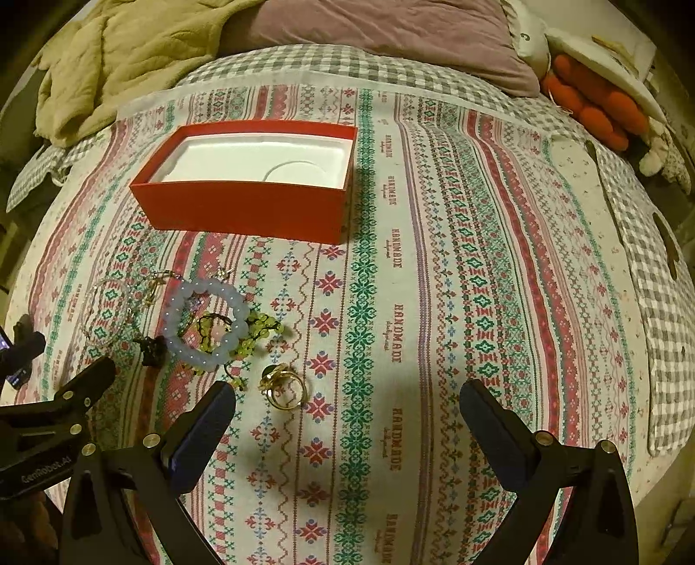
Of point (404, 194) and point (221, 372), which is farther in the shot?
point (404, 194)

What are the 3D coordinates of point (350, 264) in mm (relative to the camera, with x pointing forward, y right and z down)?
(193, 2, -29)

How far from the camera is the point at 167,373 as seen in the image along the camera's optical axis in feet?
0.50

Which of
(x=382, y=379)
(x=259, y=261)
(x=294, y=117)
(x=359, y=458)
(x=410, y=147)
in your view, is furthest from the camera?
(x=294, y=117)

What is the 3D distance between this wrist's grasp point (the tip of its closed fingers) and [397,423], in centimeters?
5.3

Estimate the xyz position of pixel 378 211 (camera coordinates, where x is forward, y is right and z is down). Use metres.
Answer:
(0.224, 0.026, -0.083)

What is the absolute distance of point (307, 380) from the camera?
0.16 metres

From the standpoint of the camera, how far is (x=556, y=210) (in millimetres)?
251

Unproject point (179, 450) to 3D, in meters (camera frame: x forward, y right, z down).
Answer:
(0.058, -0.049, 0.042)

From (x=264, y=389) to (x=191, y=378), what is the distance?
5.2 centimetres

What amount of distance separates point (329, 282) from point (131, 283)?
6.75 inches

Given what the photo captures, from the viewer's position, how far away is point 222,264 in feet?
0.62

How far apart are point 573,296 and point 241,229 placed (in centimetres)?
31.7

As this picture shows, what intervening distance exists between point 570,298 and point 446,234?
14.9 centimetres

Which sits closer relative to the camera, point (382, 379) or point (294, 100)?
point (382, 379)

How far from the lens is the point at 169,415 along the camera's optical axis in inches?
5.45

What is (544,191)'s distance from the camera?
0.860ft

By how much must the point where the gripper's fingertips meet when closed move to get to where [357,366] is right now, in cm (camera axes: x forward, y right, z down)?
(3.9, 0.4, 0.2)

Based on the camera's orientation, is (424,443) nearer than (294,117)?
Yes

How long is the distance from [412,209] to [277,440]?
0.21 metres

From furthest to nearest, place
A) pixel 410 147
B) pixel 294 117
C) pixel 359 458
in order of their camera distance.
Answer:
pixel 294 117
pixel 410 147
pixel 359 458

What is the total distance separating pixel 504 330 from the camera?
0.18m

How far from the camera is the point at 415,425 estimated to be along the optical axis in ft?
0.50

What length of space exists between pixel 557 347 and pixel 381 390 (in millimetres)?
160

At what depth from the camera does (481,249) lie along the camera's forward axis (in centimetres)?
21.5

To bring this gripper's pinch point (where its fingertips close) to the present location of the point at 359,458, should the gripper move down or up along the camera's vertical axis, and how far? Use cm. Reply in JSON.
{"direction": "down", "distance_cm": 5.6}

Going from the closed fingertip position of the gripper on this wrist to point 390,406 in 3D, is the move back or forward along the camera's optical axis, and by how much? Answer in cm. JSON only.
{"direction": "forward", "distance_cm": 2.9}
